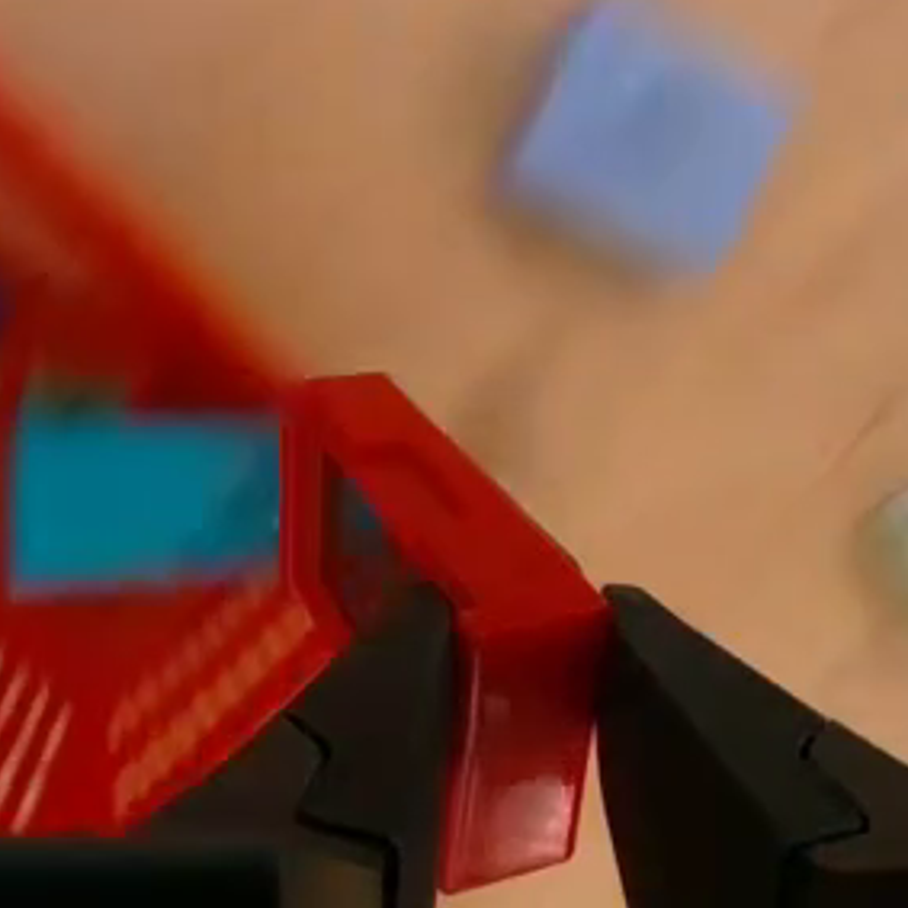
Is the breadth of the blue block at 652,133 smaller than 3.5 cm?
No
